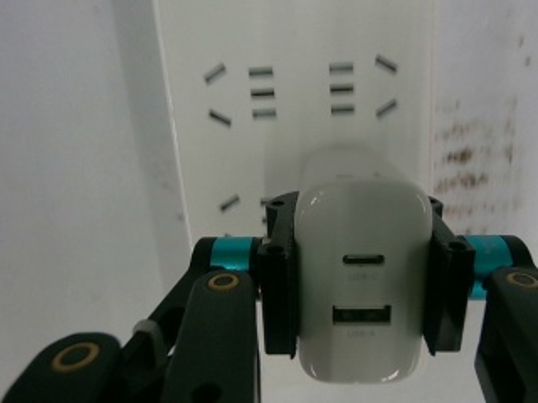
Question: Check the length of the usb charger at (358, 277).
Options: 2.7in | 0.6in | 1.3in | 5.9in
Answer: 2.7in

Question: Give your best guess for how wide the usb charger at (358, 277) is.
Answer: 1.1in

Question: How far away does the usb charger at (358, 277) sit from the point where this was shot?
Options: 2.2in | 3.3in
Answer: 3.3in

